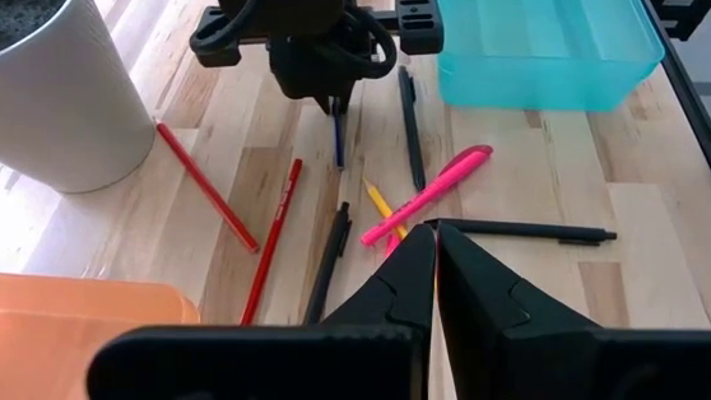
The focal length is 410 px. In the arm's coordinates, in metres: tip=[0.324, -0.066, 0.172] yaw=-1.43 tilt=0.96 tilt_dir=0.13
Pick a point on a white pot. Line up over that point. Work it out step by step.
White pot: at (50, 75)
Where the gripper would land: (418, 373)
Gap right in the picture ≈ -0.220 m
Gap up in the picture ≈ 0.141 m
Picture right, in the arm's axes = (cos(yaw), sin(yaw)) = (cos(-1.43), sin(-1.43)) = (0.140, -0.990)
Picture up, in the arm's axes = (-sin(yaw), cos(yaw)) = (0.990, 0.140)
Move = gap right × picture right + gap up × picture up = -0.220 × (0.140, -0.990) + 0.141 × (0.990, 0.140) = (0.109, 0.238) m
Target = tip + move = (0.324, -0.066) + (0.109, 0.238) = (0.433, 0.172) m
Length of the move = √(0.109² + 0.238²) = 0.262 m
Lined up already (within 0.02 m)? 0.262 ≥ 0.02, so no
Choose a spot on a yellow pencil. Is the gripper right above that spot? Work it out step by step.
Yellow pencil: at (380, 207)
Where the gripper would land: (418, 373)
Gap right in the picture ≈ -0.028 m
Gap up in the picture ≈ 0.118 m
Picture right, in the arm's axes = (cos(yaw), sin(yaw)) = (cos(-1.43), sin(-1.43)) = (0.140, -0.990)
Picture up, in the arm's axes = (-sin(yaw), cos(yaw)) = (0.990, 0.140)
Move = gap right × picture right + gap up × picture up = -0.028 × (0.140, -0.990) + 0.118 × (0.990, 0.140) = (0.113, 0.044) m
Target = tip + move = (0.324, -0.066) + (0.113, 0.044) = (0.437, -0.022) m
Length of the move = √(0.113² + 0.044²) = 0.121 m
Lined up (within 0.02 m)? 0.121 ≥ 0.02, so no
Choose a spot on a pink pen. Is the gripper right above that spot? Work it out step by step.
Pink pen: at (426, 194)
Where the gripper would land: (418, 373)
Gap right in the picture ≈ 0.009 m
Gap up in the picture ≈ 0.126 m
Picture right, in the arm's axes = (cos(yaw), sin(yaw)) = (cos(-1.43), sin(-1.43)) = (0.140, -0.990)
Picture up, in the arm's axes = (-sin(yaw), cos(yaw)) = (0.990, 0.140)
Move = gap right × picture right + gap up × picture up = 0.009 × (0.140, -0.990) + 0.126 × (0.990, 0.140) = (0.126, 0.009) m
Target = tip + move = (0.324, -0.066) + (0.126, 0.009) = (0.450, -0.057) m
Length of the move = √(0.126² + 0.009²) = 0.126 m
Lined up (within 0.02 m)? 0.126 ≥ 0.02, so no
